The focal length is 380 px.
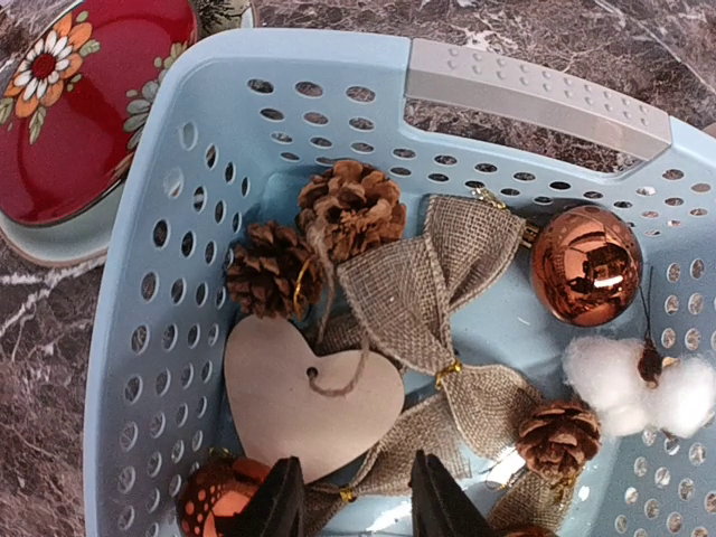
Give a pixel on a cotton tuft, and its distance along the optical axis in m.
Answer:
(638,386), 0.100 m

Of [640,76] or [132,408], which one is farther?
[640,76]

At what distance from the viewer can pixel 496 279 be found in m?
0.140

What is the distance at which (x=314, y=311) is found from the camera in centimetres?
15.7

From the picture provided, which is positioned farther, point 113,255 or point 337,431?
point 337,431

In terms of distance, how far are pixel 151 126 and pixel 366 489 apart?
148mm

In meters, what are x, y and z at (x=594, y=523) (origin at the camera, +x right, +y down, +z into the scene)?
(0.123, 0.127, 0.135)

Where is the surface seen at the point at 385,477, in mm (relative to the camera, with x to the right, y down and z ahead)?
(15, 83, 138)

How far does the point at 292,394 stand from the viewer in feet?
0.483

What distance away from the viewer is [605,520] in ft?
0.423

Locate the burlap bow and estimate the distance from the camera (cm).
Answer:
[448,280], 14.4 cm

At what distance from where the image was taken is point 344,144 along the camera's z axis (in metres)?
0.129

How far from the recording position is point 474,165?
12.5 centimetres

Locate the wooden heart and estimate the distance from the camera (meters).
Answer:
(297, 392), 0.147 meters

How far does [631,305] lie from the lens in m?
0.145

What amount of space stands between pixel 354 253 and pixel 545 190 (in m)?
0.076

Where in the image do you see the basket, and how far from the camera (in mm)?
[145, 336], 97 mm

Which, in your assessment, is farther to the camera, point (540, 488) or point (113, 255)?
point (540, 488)

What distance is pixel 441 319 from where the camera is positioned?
0.137m

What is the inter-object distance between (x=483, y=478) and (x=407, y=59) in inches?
6.28

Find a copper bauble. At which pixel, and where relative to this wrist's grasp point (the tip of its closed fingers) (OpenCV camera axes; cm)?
[586, 264], offset (8.3, -5.6, 2.7)

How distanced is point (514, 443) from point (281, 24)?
0.241 meters

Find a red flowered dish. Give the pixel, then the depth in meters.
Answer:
(78,101), 0.167 meters
